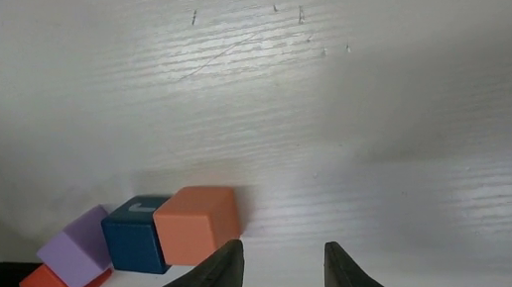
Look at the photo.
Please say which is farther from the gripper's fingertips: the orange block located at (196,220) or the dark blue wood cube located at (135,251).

the dark blue wood cube

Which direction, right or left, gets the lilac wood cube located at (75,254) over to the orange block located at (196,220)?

right

